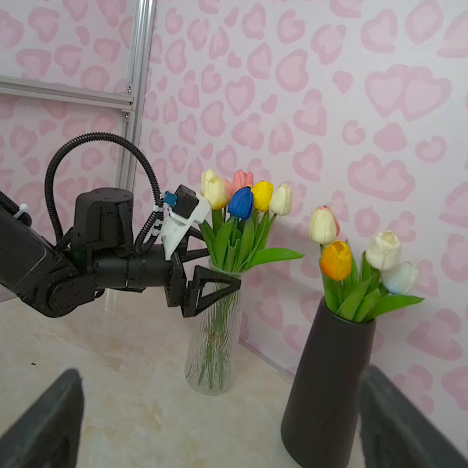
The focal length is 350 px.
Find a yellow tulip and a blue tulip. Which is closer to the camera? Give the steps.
Yellow tulip: pixel (335, 262), depth: about 38.6 cm
Blue tulip: pixel (240, 205), depth: about 51.3 cm
Comparison: 38.6 < 51.3
Answer: yellow tulip
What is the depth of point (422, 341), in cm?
54.0
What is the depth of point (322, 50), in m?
0.618
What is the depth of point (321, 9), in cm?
61.5
